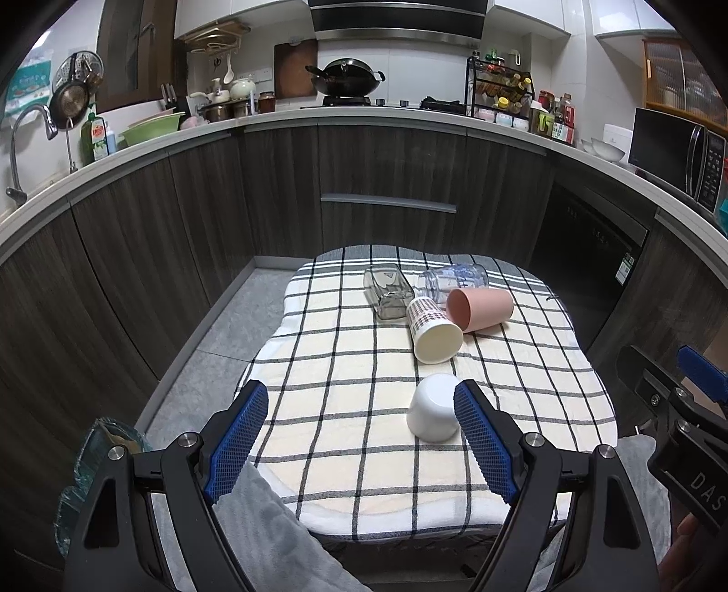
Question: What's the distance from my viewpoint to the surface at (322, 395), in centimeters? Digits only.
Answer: 35.1

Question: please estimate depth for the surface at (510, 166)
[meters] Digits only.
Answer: 0.918

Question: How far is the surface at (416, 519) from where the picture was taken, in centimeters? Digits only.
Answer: 22.7

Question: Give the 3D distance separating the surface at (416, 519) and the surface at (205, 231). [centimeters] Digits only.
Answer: 112.8

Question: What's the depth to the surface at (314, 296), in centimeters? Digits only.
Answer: 51.1

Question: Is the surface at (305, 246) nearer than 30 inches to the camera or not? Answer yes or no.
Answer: no

